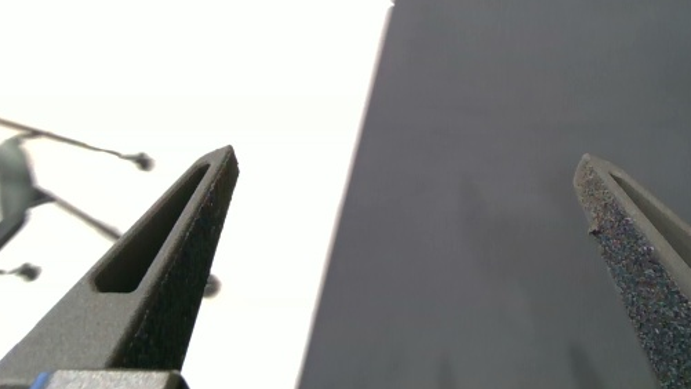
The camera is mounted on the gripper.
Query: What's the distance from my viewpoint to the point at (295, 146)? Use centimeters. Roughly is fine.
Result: 51 cm
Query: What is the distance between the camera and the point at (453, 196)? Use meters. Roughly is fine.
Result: 0.40 m
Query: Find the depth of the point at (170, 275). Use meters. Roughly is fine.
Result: 0.08 m
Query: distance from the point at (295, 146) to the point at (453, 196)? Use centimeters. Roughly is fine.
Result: 20 cm
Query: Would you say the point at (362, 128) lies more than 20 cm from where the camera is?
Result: yes
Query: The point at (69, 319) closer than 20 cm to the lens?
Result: yes
